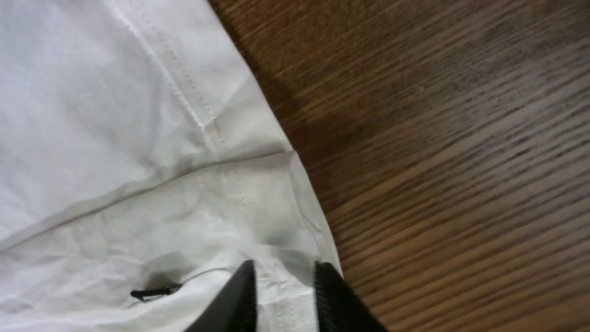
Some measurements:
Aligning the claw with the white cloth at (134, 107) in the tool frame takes 5.4 cm to the left and 4.7 cm up.
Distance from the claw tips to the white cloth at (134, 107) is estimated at 7.7 cm.
